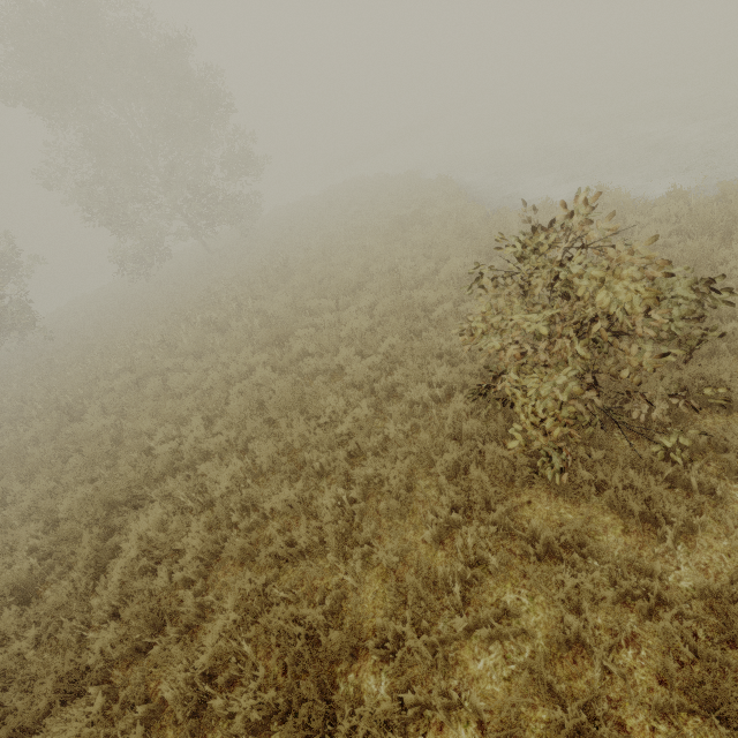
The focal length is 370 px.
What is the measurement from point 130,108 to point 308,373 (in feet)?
70.0

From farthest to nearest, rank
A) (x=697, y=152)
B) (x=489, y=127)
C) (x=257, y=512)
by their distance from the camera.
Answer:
(x=489, y=127)
(x=697, y=152)
(x=257, y=512)

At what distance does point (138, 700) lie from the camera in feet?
12.8

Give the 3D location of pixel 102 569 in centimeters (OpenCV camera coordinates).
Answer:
(-418, 313, 577)

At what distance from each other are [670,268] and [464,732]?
464 cm

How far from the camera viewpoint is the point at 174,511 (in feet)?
19.5

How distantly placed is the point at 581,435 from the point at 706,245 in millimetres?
4407

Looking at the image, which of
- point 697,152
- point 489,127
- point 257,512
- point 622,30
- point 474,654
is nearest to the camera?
point 474,654

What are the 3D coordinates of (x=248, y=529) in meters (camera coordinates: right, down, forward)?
(-1.77, 2.36, 5.42)

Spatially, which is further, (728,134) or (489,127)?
(489,127)

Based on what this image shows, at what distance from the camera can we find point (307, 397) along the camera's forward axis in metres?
6.79

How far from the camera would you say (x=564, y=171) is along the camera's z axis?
14.1 metres

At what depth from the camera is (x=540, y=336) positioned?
381cm

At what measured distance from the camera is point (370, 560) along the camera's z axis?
4398mm

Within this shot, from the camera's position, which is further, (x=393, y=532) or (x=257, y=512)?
(x=257, y=512)

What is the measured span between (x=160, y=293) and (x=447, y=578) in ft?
72.9

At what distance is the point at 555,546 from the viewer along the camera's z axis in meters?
3.66

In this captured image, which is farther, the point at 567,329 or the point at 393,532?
the point at 393,532

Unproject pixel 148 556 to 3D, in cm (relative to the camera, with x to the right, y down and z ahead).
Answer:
(-331, 281, 554)

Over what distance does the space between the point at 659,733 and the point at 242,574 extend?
4176 mm

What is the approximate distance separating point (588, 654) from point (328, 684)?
2.27m

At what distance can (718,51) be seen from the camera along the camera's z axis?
22703mm

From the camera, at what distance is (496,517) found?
4.04 meters
